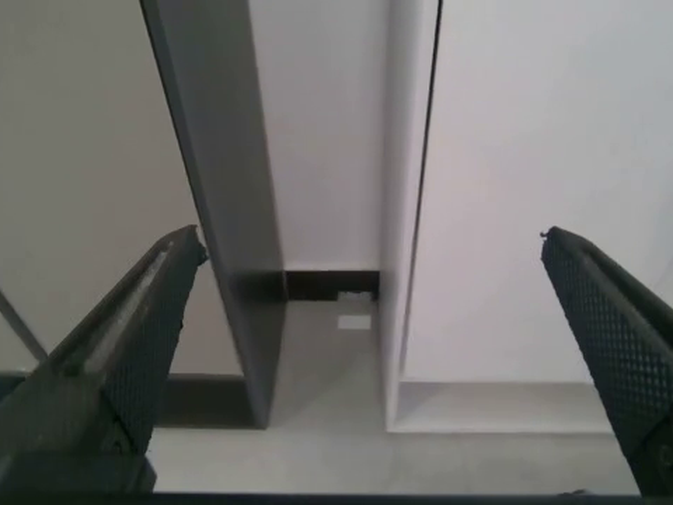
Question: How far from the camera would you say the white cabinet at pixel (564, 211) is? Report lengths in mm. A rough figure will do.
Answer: The camera is separated from the white cabinet at pixel (564, 211) by 357 millimeters.

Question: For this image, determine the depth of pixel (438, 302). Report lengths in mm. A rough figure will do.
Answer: Relative to the camera, pixel (438, 302) sits at a depth of 427 millimeters.

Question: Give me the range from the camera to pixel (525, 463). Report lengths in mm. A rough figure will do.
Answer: Along the camera's viewing axis, pixel (525, 463) is 570 millimeters out.

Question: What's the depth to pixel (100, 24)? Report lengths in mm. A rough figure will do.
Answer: The z-distance from the camera to pixel (100, 24) is 281 millimeters.

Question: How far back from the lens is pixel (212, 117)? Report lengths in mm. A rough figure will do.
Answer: In camera coordinates, pixel (212, 117) has a depth of 380 millimeters.

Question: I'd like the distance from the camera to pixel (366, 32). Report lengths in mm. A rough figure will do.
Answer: Looking through the camera, pixel (366, 32) is about 503 millimeters away.

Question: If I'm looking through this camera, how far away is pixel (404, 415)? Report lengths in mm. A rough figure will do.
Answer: The camera's distance to pixel (404, 415) comes out to 594 millimeters.

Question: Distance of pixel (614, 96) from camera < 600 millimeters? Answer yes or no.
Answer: Yes

